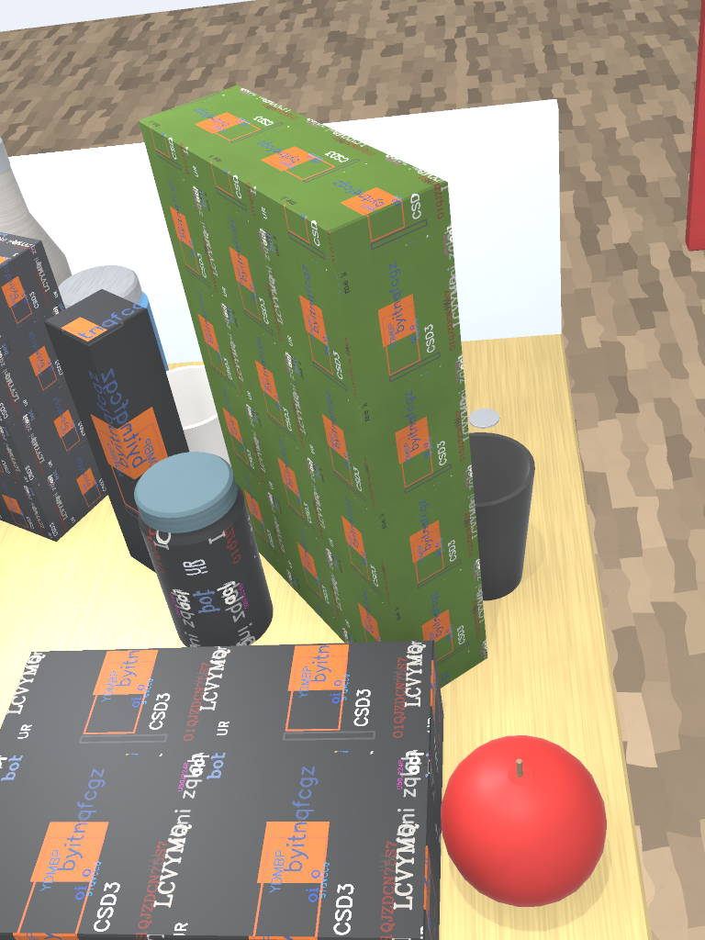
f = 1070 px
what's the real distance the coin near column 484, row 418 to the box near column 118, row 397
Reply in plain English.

That's roughly 29.0 cm.

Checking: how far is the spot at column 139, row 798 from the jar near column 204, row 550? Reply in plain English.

approx 14.0 cm

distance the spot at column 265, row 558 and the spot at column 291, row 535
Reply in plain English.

I get 7.7 cm.

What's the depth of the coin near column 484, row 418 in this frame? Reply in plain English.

The depth is 78.6 cm.

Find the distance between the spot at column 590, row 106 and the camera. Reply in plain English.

It's about 328.4 cm away.

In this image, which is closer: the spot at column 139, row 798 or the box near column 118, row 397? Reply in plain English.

The spot at column 139, row 798 sits closer.

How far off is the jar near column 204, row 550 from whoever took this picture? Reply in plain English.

Depth: 58.3 cm.

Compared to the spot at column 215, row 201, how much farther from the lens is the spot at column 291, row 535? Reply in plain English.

Something like 13.6 cm.

